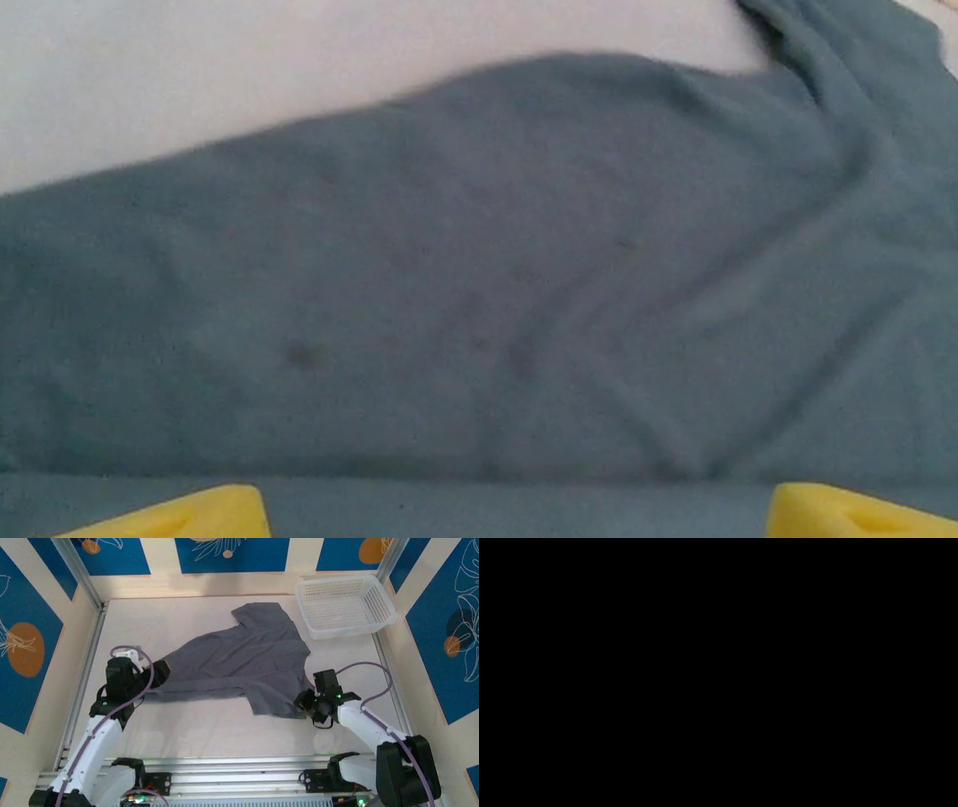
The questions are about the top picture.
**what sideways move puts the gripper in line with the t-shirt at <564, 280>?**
Right by 0.021 m

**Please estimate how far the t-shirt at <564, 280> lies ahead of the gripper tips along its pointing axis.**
0.216 m

